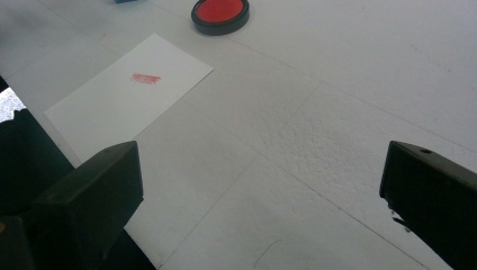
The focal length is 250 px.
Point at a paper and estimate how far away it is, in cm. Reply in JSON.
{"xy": [105, 114], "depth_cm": 23.8}
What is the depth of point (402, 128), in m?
0.189
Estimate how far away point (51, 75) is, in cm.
28.0
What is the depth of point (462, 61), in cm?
21.5
